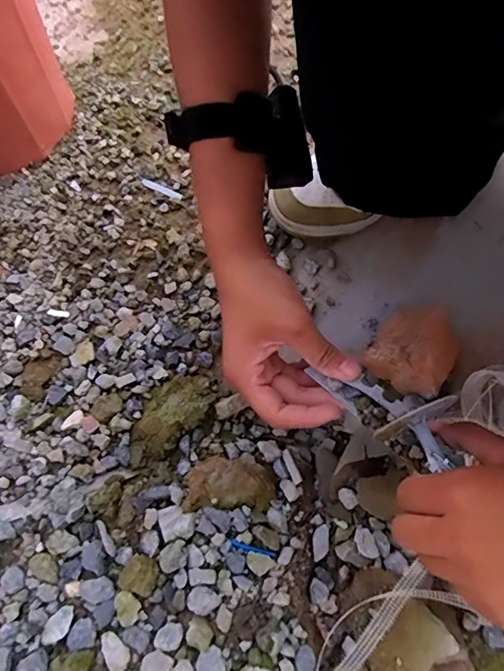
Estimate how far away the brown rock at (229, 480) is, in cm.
39.7
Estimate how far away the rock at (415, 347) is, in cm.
43.8
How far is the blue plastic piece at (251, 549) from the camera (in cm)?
37.0
